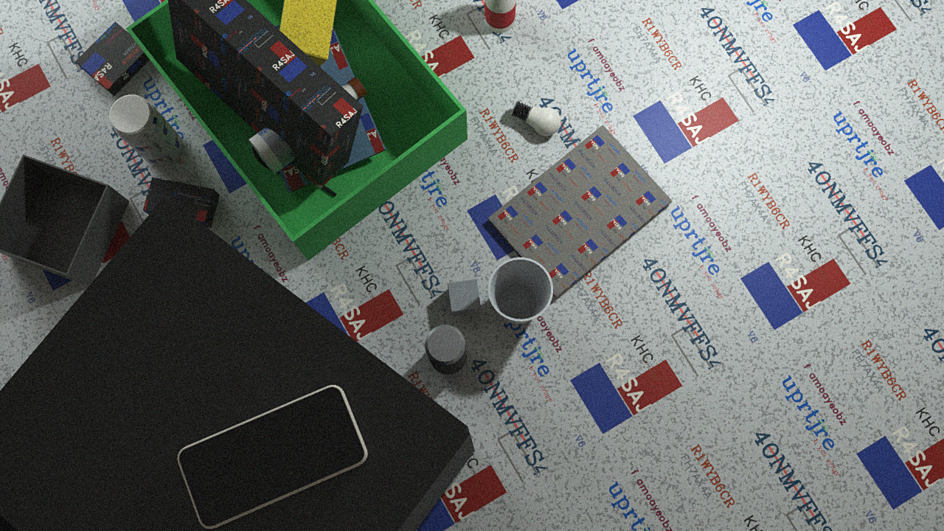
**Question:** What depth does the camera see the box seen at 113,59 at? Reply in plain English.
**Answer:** The camera is 1.47 metres from the box seen at 113,59.

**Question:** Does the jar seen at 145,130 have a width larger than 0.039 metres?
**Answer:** Yes

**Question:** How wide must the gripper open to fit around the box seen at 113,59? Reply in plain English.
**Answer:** My estimate is 0.08 metres.

